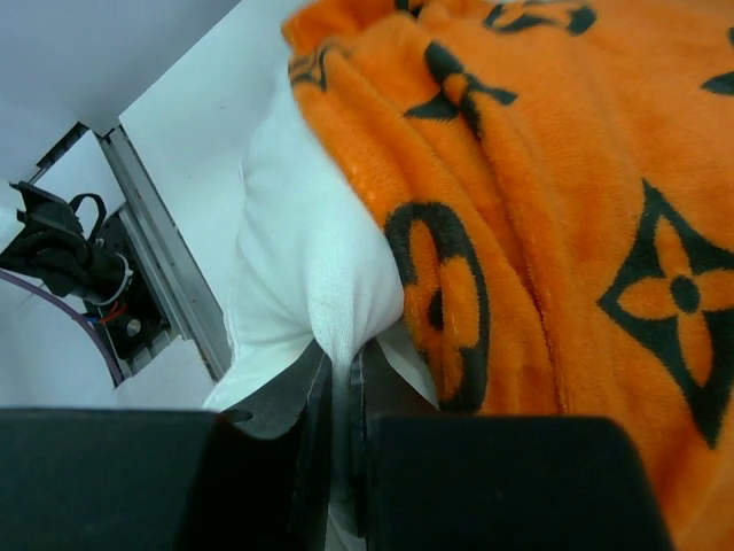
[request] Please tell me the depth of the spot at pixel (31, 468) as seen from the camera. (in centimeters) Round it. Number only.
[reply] 3
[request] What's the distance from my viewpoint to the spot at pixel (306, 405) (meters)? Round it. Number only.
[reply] 0.08
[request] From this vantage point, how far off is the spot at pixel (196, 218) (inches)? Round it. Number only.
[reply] 21
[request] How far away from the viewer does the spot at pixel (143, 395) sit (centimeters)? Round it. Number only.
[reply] 48
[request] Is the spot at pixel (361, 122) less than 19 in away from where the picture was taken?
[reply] Yep.
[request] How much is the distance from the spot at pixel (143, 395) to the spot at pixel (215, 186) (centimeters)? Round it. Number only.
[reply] 25
